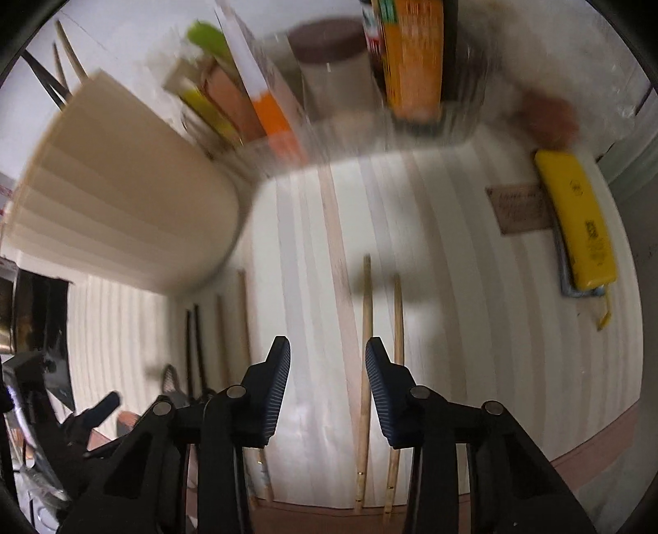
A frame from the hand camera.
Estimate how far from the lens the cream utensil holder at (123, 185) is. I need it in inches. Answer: The distance between the lens and the cream utensil holder at (123, 185) is 4.8 in.
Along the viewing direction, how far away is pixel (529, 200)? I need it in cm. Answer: Relative to the camera, pixel (529, 200) sits at a depth of 18.7 cm.
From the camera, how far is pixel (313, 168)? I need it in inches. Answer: In camera coordinates, pixel (313, 168) has a depth of 9.6 in.
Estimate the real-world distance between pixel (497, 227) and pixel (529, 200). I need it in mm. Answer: The Euclidean distance from pixel (497, 227) to pixel (529, 200) measures 59 mm.
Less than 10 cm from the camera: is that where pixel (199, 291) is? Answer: Nope.
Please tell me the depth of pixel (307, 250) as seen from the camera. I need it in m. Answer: From the viewpoint of this photo, pixel (307, 250) is 0.229 m away.
